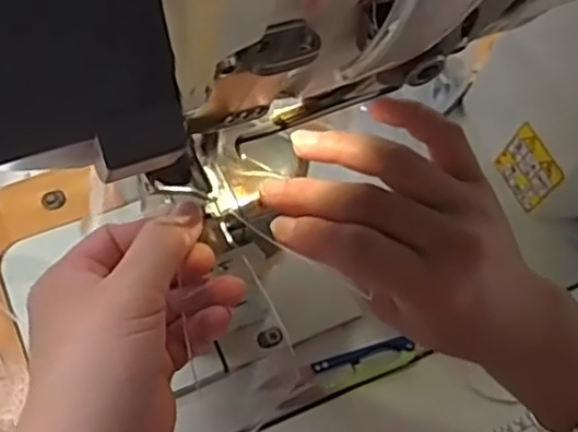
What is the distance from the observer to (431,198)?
29.7 cm

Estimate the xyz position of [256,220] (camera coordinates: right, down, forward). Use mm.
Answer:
(-15, 2, 319)

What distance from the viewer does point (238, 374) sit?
18.07 inches

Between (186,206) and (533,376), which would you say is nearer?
(186,206)

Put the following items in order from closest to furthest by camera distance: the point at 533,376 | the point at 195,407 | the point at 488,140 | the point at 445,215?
1. the point at 445,215
2. the point at 533,376
3. the point at 195,407
4. the point at 488,140

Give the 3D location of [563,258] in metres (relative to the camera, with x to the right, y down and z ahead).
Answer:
(0.202, 0.031, 0.533)

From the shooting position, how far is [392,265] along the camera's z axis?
282mm

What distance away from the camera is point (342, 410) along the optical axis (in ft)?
1.496

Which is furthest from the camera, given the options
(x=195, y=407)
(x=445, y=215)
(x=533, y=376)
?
(x=195, y=407)

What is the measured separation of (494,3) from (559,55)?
0.264 m

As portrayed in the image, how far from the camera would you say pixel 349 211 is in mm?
295

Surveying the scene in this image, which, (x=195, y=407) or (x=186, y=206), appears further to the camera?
(x=195, y=407)

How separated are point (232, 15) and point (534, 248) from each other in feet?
1.403

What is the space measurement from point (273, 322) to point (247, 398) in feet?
0.168

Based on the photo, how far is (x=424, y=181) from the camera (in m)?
0.297

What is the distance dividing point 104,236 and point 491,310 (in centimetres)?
16.9

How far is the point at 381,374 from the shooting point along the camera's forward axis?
0.452 metres

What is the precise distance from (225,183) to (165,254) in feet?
0.170

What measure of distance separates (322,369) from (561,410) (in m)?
0.162

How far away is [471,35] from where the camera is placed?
0.712 ft

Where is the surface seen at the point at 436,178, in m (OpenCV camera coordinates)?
(0.061, -0.016, 0.296)

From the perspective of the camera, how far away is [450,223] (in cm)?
28.8

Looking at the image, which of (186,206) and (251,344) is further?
(251,344)
